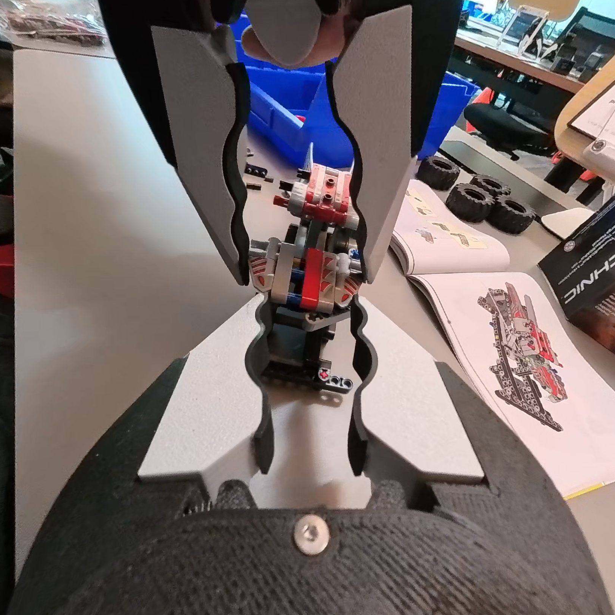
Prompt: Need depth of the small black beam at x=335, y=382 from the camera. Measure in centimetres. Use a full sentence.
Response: The small black beam at x=335, y=382 appears at a camera distance of 18.3cm.

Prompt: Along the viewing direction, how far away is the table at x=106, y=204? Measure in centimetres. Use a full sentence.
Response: The table at x=106, y=204 sits 27.0cm from the camera.

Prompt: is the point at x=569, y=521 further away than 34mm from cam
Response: yes

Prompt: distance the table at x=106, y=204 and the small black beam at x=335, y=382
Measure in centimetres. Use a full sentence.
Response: The direct distance between the table at x=106, y=204 and the small black beam at x=335, y=382 works out to 24.9cm.

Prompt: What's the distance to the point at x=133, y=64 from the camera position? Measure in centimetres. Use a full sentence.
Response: Looking through the camera, the point at x=133, y=64 is about 10.3cm away.

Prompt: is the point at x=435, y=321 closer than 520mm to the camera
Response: yes

